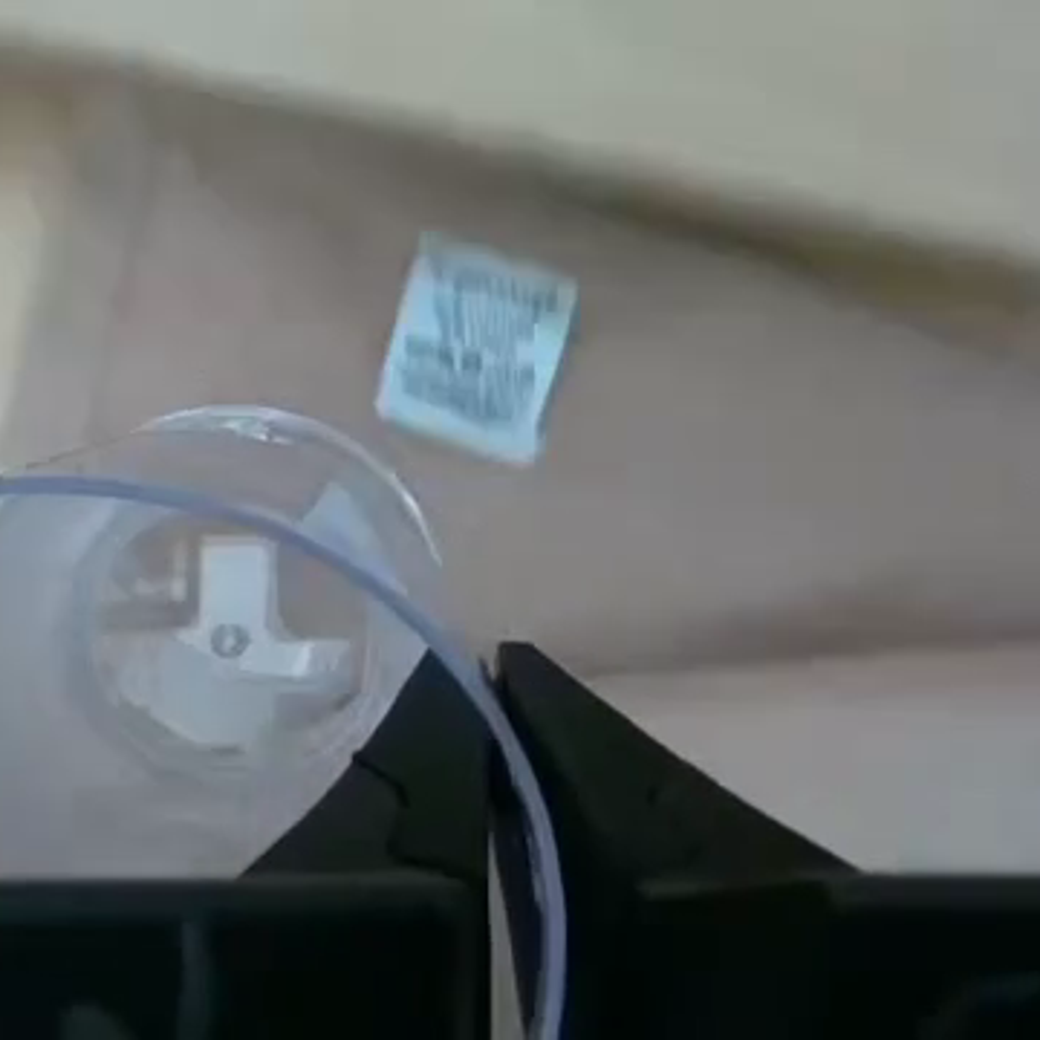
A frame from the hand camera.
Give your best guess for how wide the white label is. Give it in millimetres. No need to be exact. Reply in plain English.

Around 26 mm, I'd say.

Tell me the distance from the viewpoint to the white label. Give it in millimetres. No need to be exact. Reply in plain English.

Its depth is about 146 mm.

